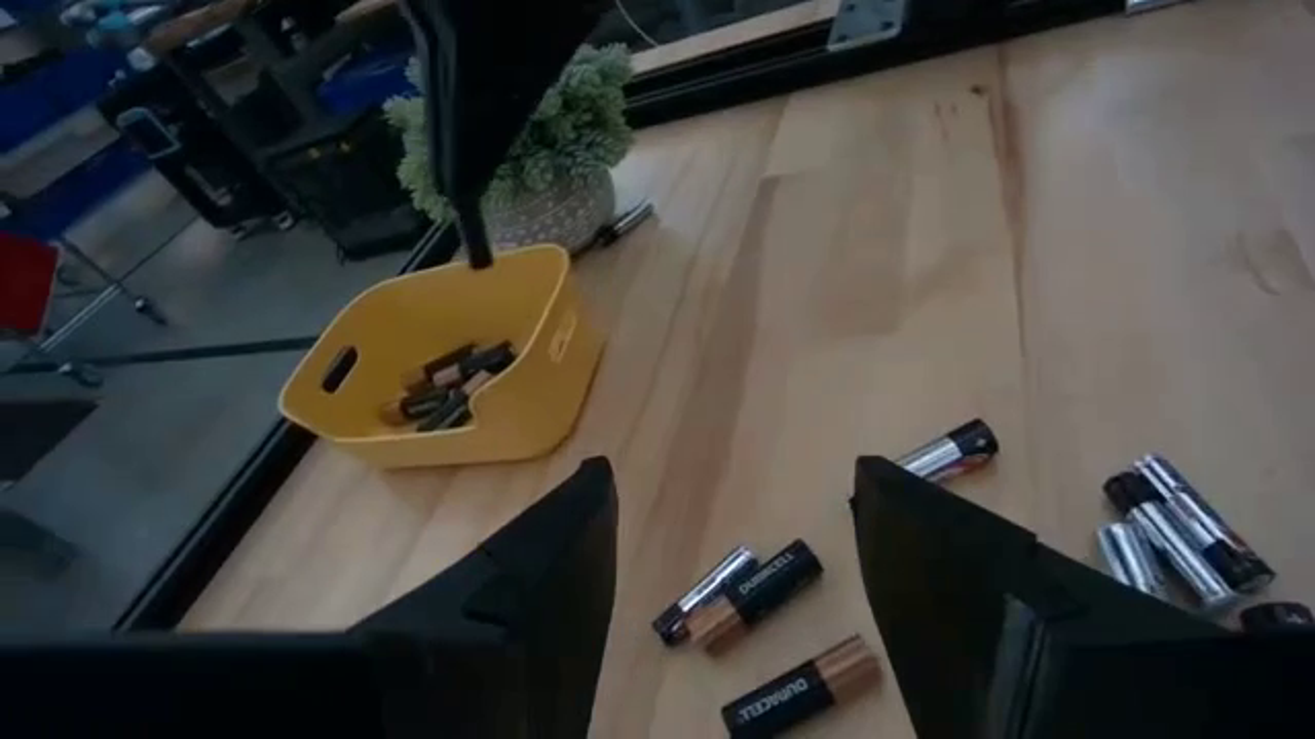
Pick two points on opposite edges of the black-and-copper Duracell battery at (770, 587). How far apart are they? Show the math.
Actual size: about 4.8 cm
Edges: (693, 641), (814, 557)
Apparent size = sqrt((814 - 693)^2 + (641 - 557)^2) = 147 px
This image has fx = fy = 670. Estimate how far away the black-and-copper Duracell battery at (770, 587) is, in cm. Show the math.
Depth = focal length * actual size / apparent size = 670 * 4.8 / 147 = 21.9 cm
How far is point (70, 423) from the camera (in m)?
2.855
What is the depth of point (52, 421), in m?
2.937
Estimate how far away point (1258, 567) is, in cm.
17.2
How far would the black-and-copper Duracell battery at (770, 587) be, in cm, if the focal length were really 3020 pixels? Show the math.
Depth = focal length * actual size / apparent size = 3020 * 4.8 / 147 = 98.6 cm
